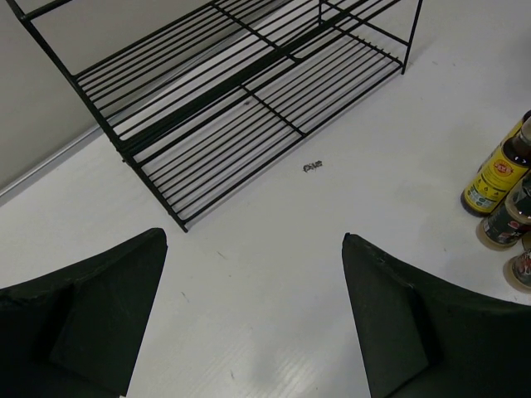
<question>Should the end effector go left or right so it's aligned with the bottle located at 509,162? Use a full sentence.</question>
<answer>Relative to my fingers, the bottle located at 509,162 is on my right.</answer>
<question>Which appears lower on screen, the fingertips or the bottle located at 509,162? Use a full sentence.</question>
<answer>In the shot, the fingertips appear lower than the bottle located at 509,162.</answer>
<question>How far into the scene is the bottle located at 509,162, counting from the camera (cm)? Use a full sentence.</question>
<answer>The estimated depth of the bottle located at 509,162 from the camera is 31.4 centimetres.</answer>
